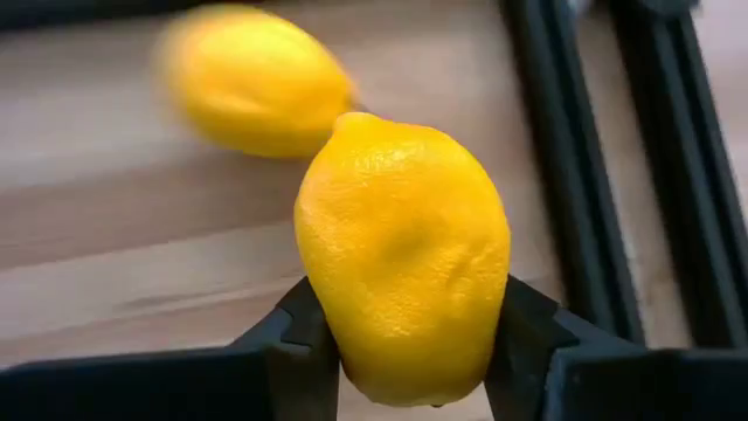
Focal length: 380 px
If something were placed exactly halfway between the black frame rail near 598,284 and the plump yellow lemon near 401,218, would it appear to the left of the black frame rail near 598,284? Answer: yes
Suppose a depth-based mist overlay is applied to the picture. Which of the black frame rail near 598,284 or the plump yellow lemon near 401,218 would be hidden less by the mist? Answer: the plump yellow lemon
Loading items starting from the right side of the image, is the plump yellow lemon near 401,218 loaded before or after the black frame rail near 598,284? Answer: after
With a depth crop keeping only points farther than some threshold, which of the black frame rail near 598,284 or the plump yellow lemon near 401,218 could be kept while the other is removed? Answer: the black frame rail
